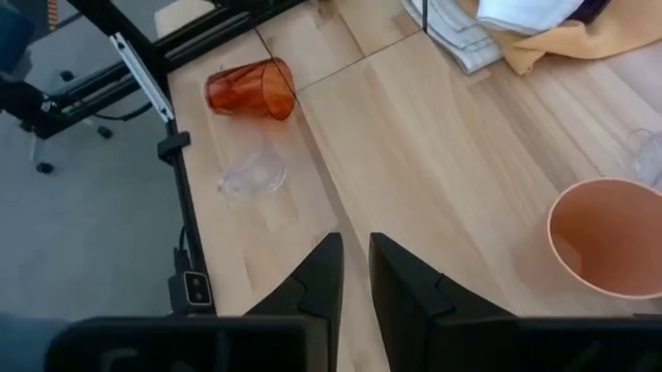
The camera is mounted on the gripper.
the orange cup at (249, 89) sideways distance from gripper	0.120 meters to the left.
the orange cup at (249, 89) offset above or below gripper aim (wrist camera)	0.019 meters up.
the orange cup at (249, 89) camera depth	0.471 meters.
